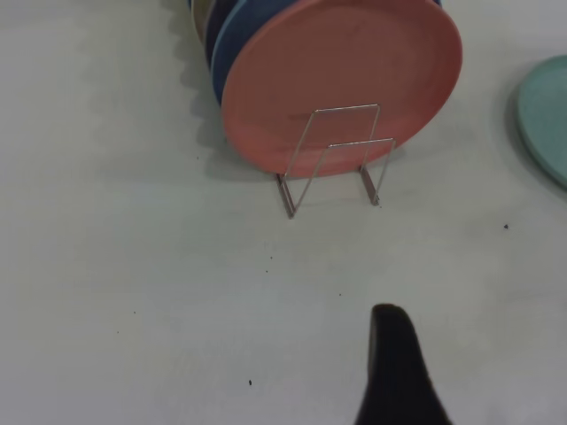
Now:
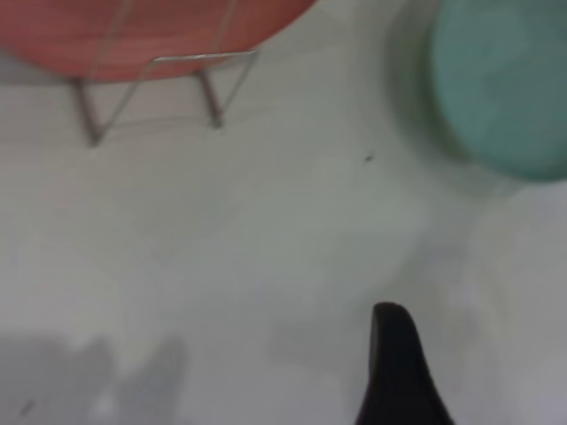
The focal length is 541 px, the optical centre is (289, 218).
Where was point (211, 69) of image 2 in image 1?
[368, 166]
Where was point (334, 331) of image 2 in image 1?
[479, 363]
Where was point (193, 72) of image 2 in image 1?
[355, 168]
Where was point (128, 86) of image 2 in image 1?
[309, 178]
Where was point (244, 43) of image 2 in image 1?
[391, 144]
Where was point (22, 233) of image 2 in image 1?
[244, 272]
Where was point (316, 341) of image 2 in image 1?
[463, 369]
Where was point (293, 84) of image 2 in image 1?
[433, 173]
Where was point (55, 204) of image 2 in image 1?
[264, 255]
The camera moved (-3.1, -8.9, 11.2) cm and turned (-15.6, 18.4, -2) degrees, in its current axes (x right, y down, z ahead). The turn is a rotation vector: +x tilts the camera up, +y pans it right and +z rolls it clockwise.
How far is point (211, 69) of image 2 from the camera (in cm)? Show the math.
Match in image 1: (368, 166)
Lens distortion: small
Without the rotation = (368, 166) rotated by (15.6, -18.4, 2) degrees = (196, 7)
Parallax in y = 7 - 69 = -62 px
Pixels from centre = 7 - 218 = -211 px
Depth = (focal length * move down - pixels from centre * move ahead) / parallax = (541 * (-8.9) - (-211) * 11.2) / (-62) = (-4814.9 - (-2363.2)) / (-62) = -2451.7 / (-62) = 39.5 cm
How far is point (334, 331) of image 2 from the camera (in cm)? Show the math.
Match in image 1: (479, 363)
Lens distortion: small
Without the rotation = (479, 363) rotated by (15.6, -18.4, 2) degrees = (292, 211)
Parallax in y = 211 - 331 = -120 px
Pixels from centre = 211 - 218 = -7 px
Depth = (focal length * move down - pixels from centre * move ahead) / parallax = (541 * (-8.9) - (-7) * 11.2) / (-120) = (-4814.9 - (-78.4)) / (-120) = -4736.5 / (-120) = 39.5 cm
